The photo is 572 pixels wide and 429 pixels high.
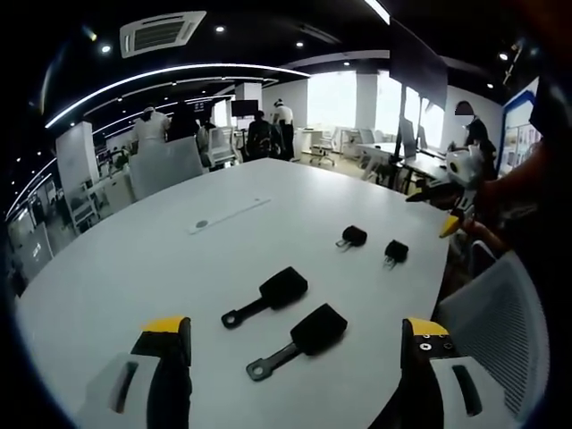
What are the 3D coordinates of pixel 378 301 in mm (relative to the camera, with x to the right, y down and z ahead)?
(146, 127, 297)

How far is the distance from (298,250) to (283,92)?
20.265 feet

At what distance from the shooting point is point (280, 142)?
3112 millimetres

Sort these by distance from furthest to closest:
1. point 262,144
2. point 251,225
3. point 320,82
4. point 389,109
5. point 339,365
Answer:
point 320,82 → point 389,109 → point 262,144 → point 251,225 → point 339,365

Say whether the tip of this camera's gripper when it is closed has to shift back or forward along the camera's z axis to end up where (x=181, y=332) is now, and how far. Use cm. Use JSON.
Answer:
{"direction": "back", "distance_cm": 4.1}

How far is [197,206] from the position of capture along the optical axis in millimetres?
633

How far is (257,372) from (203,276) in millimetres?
229

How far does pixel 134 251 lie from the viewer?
411 mm

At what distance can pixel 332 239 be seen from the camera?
1.495ft

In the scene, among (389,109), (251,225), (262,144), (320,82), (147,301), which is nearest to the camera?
(147,301)

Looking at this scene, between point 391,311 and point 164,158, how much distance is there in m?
1.261

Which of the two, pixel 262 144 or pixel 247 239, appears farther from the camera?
pixel 262 144

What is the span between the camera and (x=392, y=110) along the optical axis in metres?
3.247

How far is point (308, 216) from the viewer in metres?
0.549

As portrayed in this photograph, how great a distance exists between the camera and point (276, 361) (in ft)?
0.709

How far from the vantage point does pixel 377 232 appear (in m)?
0.471

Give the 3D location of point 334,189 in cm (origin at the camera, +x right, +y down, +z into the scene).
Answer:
(15.3, -16.1, 72.7)

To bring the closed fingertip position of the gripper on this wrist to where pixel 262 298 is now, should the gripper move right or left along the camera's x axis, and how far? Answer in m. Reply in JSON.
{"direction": "left", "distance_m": 0.061}

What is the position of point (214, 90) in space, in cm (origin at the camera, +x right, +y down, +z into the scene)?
(-275.9, -468.4, 467.7)

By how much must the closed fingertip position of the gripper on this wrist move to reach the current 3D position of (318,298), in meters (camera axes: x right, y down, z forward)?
(0.036, 0.061, 0.196)

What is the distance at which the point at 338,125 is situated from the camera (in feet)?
13.962

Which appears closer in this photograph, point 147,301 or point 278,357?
point 278,357

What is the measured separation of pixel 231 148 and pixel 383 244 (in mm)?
3076

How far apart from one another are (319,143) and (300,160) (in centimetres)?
62.8

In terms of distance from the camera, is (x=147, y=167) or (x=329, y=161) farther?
(x=329, y=161)

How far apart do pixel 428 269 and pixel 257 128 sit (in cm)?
323.7

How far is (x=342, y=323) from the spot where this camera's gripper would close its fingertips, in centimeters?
15.7
